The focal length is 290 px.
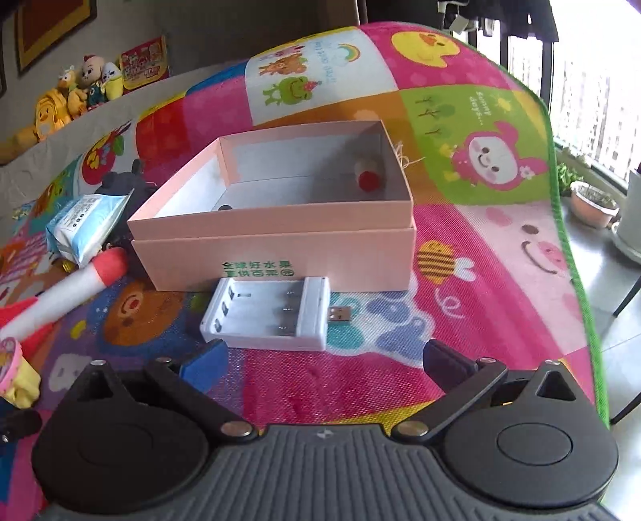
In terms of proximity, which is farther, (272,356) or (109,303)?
(109,303)

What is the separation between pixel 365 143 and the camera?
30.9 centimetres

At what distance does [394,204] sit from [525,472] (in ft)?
0.460

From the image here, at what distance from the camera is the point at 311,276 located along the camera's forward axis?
0.629 feet

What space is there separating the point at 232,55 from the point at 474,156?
1056 millimetres

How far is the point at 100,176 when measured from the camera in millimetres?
395

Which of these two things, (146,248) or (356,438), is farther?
(146,248)

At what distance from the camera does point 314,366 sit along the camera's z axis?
0.524ft

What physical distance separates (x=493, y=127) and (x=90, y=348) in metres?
0.496

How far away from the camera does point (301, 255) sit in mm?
181

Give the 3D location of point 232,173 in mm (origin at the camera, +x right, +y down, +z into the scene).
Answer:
(-113, -120, 345)

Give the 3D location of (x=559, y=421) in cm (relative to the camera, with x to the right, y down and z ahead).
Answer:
(5.4, 3.5, 4.6)

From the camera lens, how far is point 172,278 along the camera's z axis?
8.12 inches

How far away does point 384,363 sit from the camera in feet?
0.512

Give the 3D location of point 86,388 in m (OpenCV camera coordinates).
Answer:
(-0.071, 0.035, 0.063)

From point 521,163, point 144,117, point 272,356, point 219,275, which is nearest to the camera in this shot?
point 272,356

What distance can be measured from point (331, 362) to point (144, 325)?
0.469 feet

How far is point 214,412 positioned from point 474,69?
0.497m

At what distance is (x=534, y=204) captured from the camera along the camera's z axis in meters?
0.287

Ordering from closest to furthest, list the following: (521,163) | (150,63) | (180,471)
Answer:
(180,471) < (521,163) < (150,63)

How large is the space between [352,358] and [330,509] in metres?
0.127

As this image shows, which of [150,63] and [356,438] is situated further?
[150,63]

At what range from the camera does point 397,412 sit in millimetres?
133
